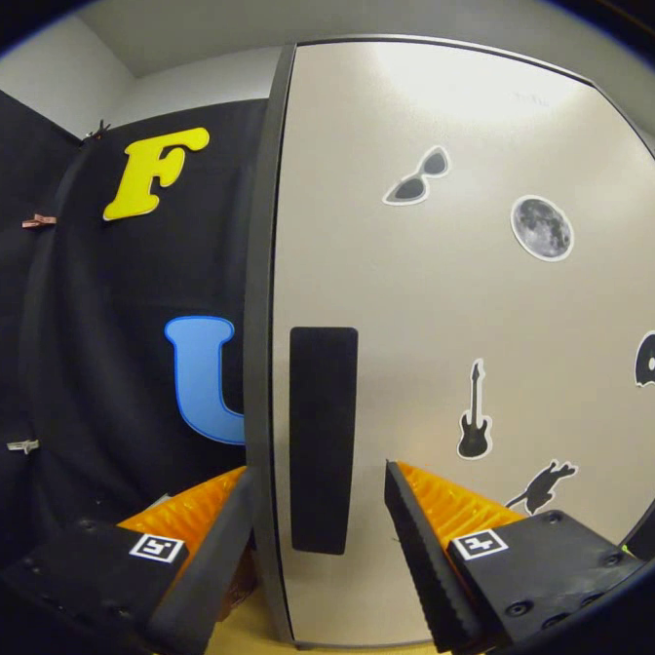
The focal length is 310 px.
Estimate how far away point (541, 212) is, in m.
0.144
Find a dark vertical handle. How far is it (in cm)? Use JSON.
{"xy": [323, 440], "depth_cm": 15.1}
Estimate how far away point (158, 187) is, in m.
0.664
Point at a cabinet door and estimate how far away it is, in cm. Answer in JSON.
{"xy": [491, 357], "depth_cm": 14.7}
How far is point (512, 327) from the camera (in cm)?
14.6
